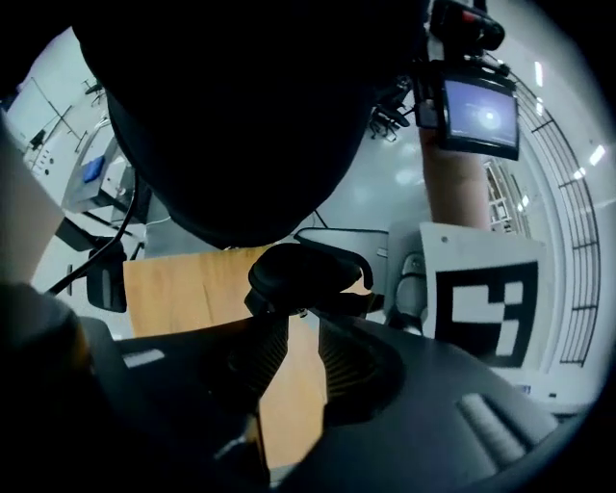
### i need the depth for the surface at (183, 325)
It's roughly 30.3 centimetres from the lens.

### How far off is the surface at (191, 290) from the surface at (194, 318)?
My estimate is 8.0 centimetres.

### checking depth order, the surface at (211, 281) or the surface at (392, 220) nearer the camera?
The surface at (211, 281) is nearer.

### Say whether the surface at (194, 318) sits closer to the lens than the surface at (363, 150) does.
Yes

### What distance separates the surface at (191, 290) from the camera?
About 33.2 centimetres.

### Is the surface at (247, 252) out past 75 centimetres from the camera?
No

### Let me check the distance from the surface at (183, 325) to the surface at (211, 281).
About 15.9 centimetres, straight-line.

